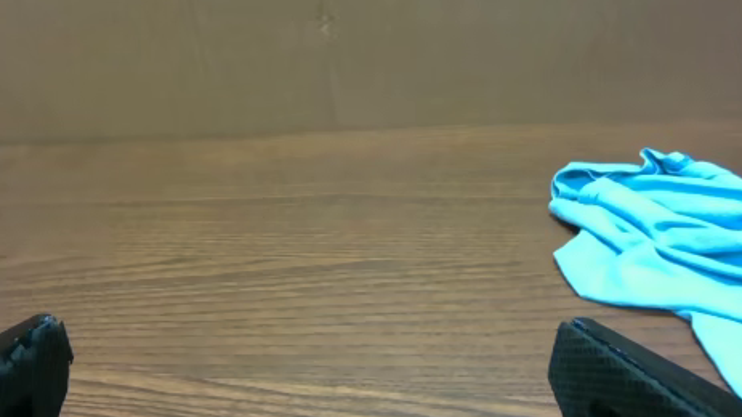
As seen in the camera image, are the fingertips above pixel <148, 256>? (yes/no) no
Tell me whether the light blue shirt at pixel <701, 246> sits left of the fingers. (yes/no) no
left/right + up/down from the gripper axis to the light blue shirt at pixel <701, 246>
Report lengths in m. right: 0.262 metres / down: 0.129 metres
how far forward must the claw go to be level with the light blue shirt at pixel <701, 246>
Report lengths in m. around 0.220 metres
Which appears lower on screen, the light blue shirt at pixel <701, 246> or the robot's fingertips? the robot's fingertips
